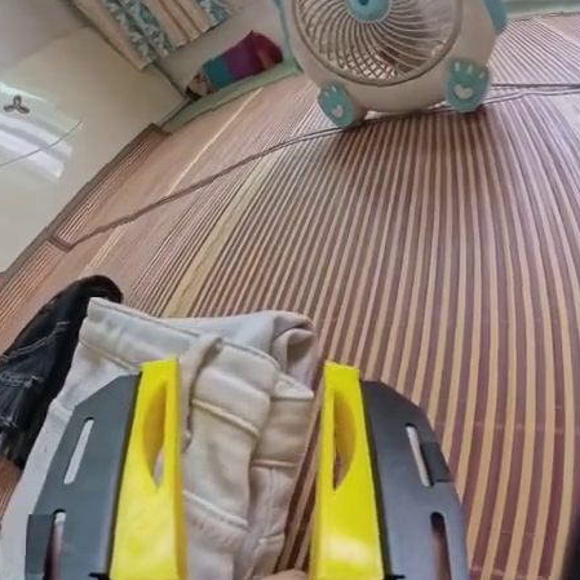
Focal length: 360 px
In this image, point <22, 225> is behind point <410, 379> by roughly sixty-nine centimetres.
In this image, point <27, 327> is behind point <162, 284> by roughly seven centimetres.
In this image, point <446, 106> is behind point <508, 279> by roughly twenty-three centimetres.
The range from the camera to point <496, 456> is fifteen centimetres.
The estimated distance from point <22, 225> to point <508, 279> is one hundred sixteen centimetres.
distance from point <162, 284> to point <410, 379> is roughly thirty-two centimetres
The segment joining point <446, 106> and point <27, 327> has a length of seventy-one centimetres.
